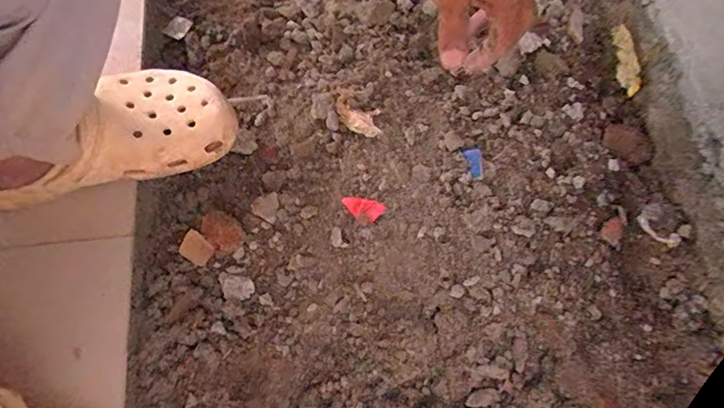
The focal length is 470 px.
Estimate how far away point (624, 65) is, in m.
0.530
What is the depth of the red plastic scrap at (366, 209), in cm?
48.7
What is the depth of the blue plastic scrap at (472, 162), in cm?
49.8
